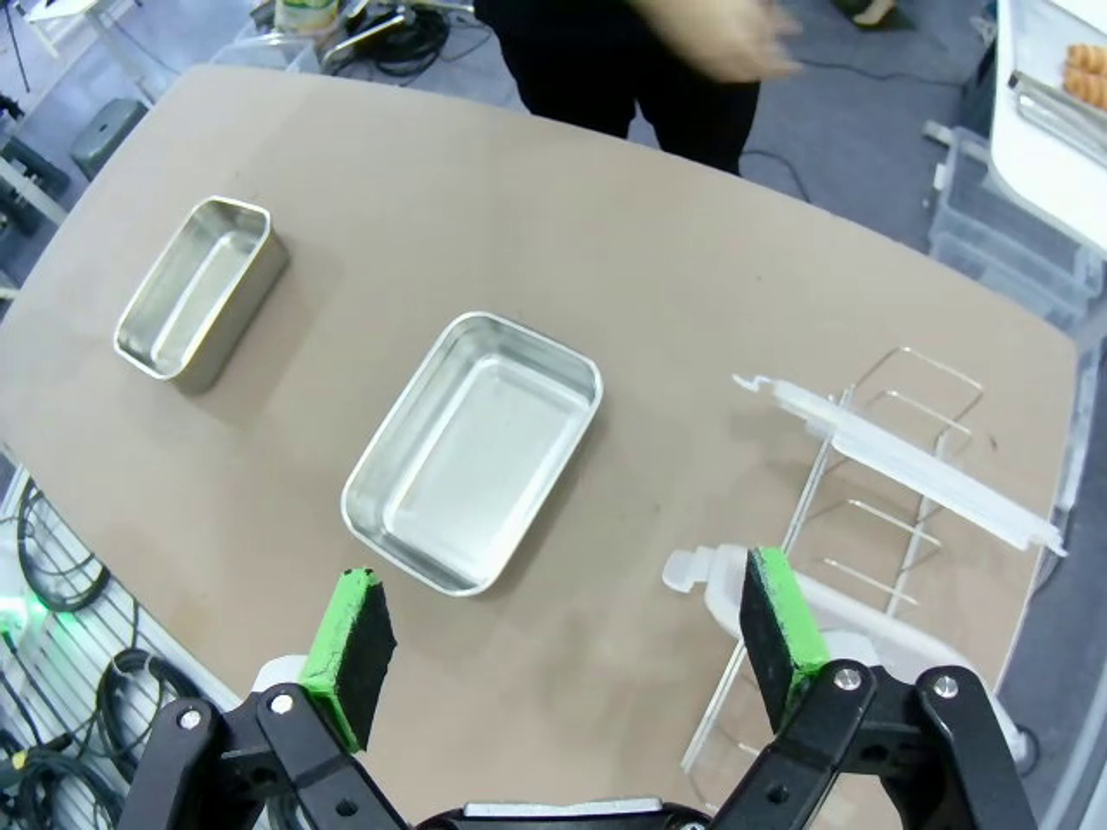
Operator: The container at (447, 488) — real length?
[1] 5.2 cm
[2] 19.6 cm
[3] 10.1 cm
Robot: [2] 19.6 cm
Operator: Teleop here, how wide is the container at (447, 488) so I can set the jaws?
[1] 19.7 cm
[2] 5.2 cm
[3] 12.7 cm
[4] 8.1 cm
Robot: [3] 12.7 cm
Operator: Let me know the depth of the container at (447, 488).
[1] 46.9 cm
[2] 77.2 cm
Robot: [1] 46.9 cm
